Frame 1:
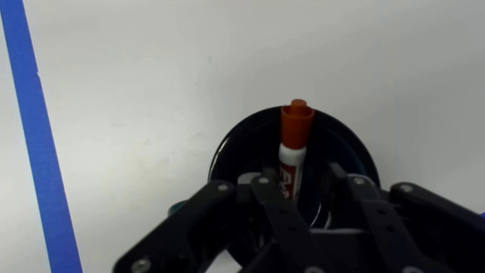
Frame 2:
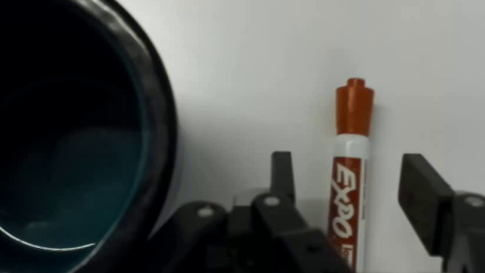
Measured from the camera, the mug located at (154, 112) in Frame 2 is 11.9 centimeters away.
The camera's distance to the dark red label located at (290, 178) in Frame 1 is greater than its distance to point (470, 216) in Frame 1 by 8.0 centimeters.
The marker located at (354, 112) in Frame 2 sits 20.9 centimeters from the camera.
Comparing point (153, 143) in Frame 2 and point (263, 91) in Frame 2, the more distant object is point (263, 91) in Frame 2.
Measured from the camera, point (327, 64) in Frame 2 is 22.5 centimeters away.
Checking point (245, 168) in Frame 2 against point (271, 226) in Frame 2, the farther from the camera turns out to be point (245, 168) in Frame 2.
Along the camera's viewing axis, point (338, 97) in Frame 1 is 27.9 centimeters out.
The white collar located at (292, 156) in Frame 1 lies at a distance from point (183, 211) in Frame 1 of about 8.7 centimeters.
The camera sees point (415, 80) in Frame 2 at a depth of 22.7 centimeters.
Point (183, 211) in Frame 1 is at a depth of 10.3 centimeters.
